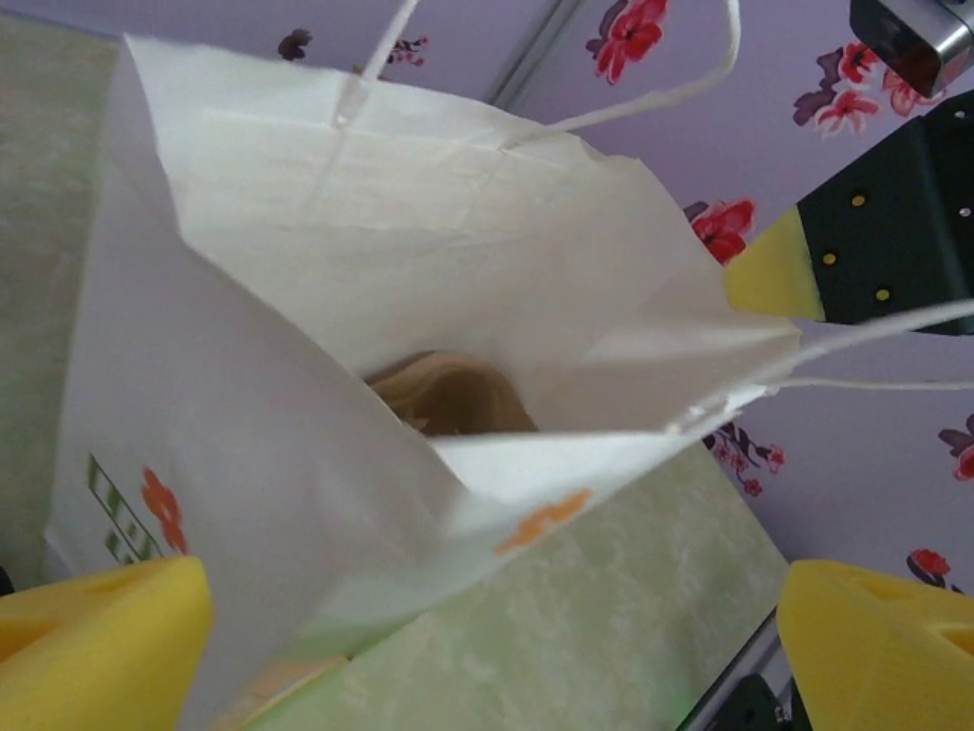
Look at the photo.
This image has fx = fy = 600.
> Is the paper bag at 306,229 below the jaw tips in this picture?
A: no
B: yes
A
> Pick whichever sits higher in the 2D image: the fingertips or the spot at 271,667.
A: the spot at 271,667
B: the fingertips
B
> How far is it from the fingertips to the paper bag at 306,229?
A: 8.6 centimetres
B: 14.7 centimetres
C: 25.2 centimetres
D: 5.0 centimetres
B
